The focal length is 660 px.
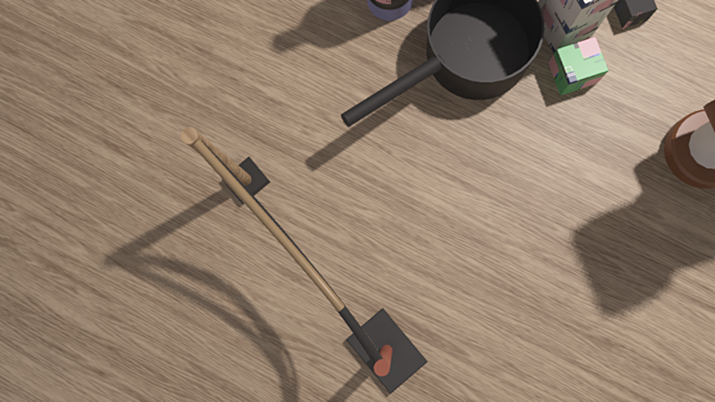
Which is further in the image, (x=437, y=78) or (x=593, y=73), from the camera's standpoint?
(x=437, y=78)

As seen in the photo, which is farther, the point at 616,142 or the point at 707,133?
the point at 616,142

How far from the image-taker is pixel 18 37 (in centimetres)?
111.8

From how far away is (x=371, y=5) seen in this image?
1058 mm

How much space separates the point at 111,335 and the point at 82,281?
0.097 metres

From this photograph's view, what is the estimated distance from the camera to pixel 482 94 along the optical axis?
1.020 meters

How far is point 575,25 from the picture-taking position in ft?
3.123

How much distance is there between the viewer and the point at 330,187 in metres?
1.046

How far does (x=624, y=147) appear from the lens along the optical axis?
40.38 inches

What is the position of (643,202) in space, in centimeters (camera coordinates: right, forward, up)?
(43.7, 101.1, -0.2)

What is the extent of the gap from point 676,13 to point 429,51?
40.7cm

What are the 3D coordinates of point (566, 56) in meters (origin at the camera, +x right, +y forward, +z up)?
(0.313, 0.990, 0.216)

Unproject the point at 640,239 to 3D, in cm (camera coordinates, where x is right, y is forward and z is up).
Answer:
(42.8, 100.3, -5.9)

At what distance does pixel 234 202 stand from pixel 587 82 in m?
0.580

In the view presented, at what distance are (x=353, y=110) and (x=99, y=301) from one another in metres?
0.502

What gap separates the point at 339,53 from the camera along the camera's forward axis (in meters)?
1.078

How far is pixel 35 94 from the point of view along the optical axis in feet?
3.612

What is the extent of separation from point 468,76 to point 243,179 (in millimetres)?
390

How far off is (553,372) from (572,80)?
17.05 inches

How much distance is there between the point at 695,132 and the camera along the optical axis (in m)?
0.978
